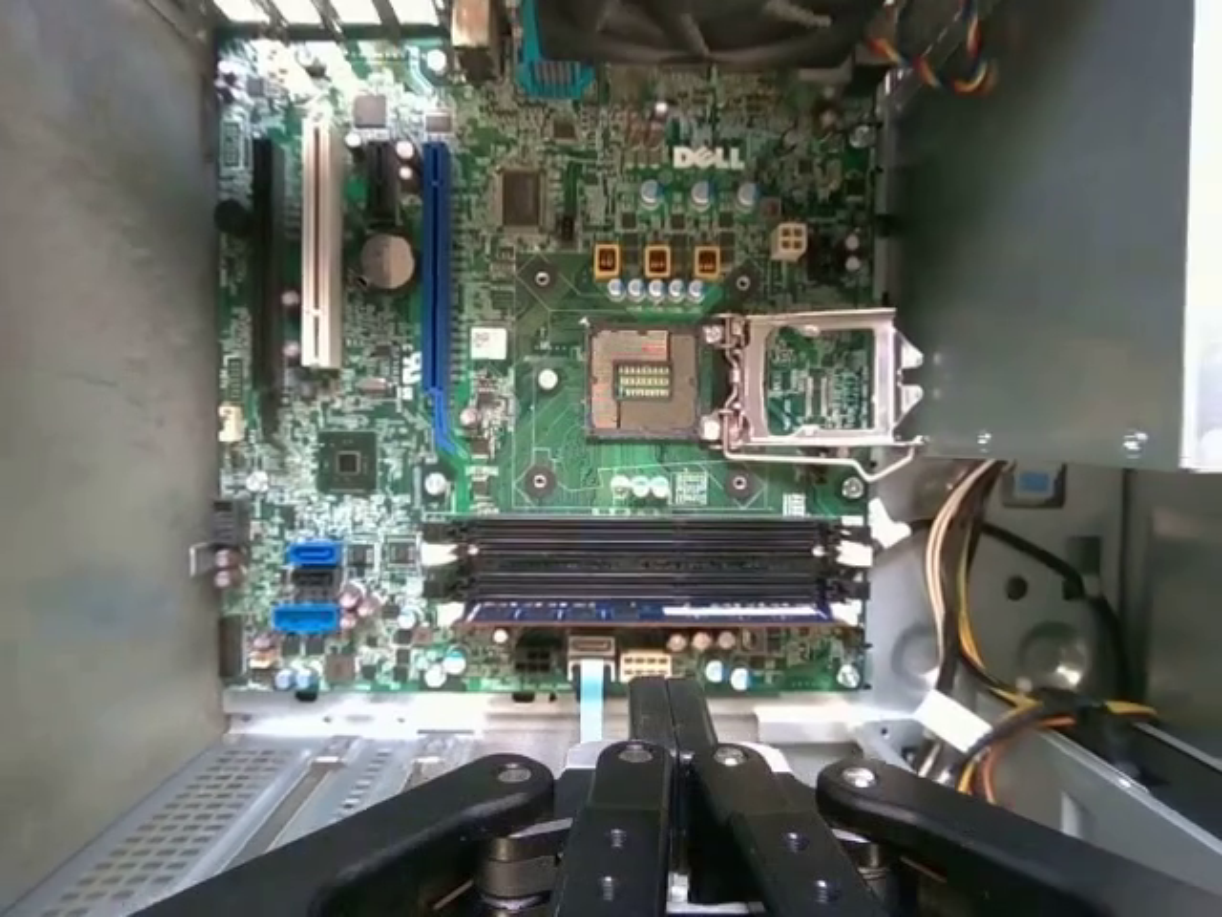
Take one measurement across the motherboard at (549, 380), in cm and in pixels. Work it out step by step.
Physical size ~ 23.5 cm
Edge pixels: (545, 694), (555, 62)
Apparent size = sqrt((555 - 545)**2 + (694 - 62)**2) = 632 px
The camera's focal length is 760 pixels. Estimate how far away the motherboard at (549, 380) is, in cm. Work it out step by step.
Distance from the camera = focal length * physical size / apparent size = 760 * 23.5 / 632 = 28.3 cm
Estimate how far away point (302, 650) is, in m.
0.28
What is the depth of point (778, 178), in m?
0.28
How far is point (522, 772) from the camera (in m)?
0.11
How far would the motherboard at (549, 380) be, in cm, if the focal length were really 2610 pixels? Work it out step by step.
Distance from the camera = focal length * physical size / apparent size = 2610 * 23.5 / 632 = 97.0 cm
